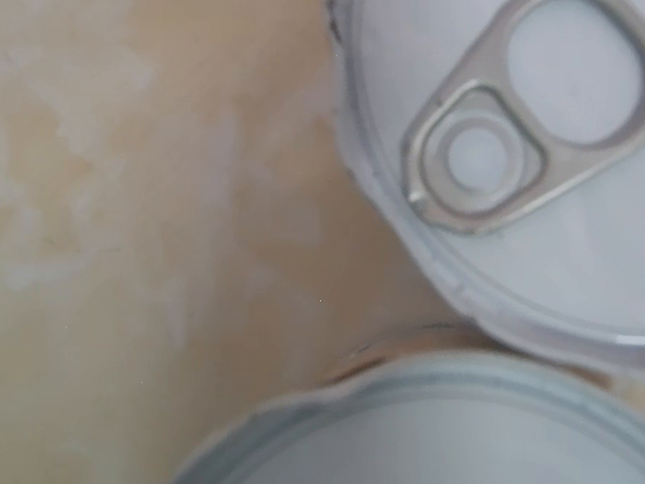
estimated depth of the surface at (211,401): 0.12 m.
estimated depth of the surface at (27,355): 0.13 m.
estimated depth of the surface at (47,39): 0.14 m.
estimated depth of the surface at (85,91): 0.14 m.
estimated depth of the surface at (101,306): 0.13 m.
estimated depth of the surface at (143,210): 0.13 m.
